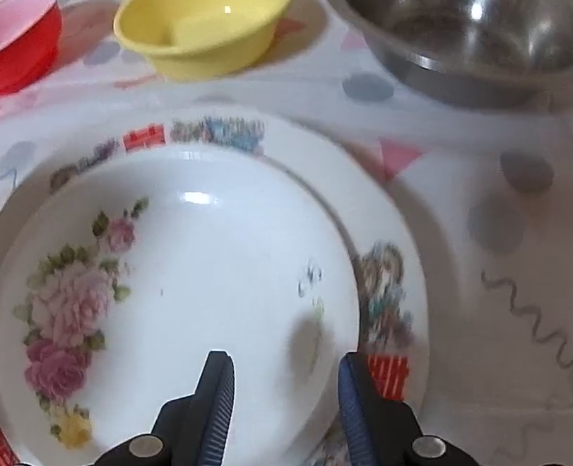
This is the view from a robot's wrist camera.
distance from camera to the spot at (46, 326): 17.1 centimetres
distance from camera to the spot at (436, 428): 15.5 centimetres
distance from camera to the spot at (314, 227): 16.9 centimetres
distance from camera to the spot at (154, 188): 19.4 centimetres
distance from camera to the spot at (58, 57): 30.1 centimetres
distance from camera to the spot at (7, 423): 13.5 centimetres
